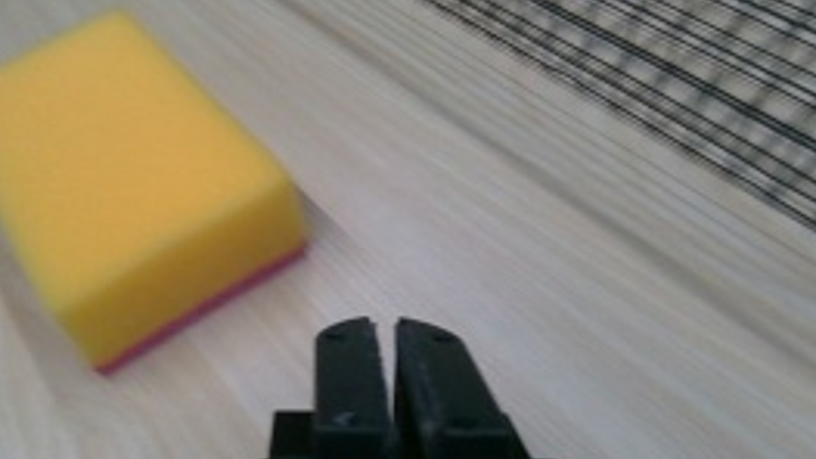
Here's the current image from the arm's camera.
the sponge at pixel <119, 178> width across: 0.069m
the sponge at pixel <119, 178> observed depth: 0.180m
